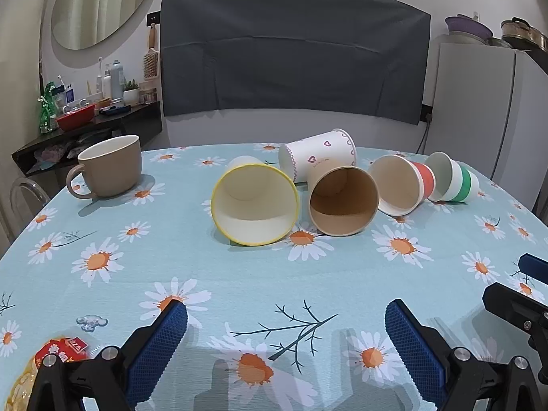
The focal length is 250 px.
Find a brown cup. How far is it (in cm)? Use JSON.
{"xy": [343, 201], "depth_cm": 27.4}
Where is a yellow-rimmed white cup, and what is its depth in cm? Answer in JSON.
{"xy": [254, 204], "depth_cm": 23.4}
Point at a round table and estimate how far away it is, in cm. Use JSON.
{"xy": [205, 268], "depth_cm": 19.6}
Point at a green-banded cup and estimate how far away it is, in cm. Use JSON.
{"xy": [452, 177], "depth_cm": 28.2}
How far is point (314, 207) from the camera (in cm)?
26.1
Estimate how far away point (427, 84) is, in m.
0.878
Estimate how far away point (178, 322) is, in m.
0.097
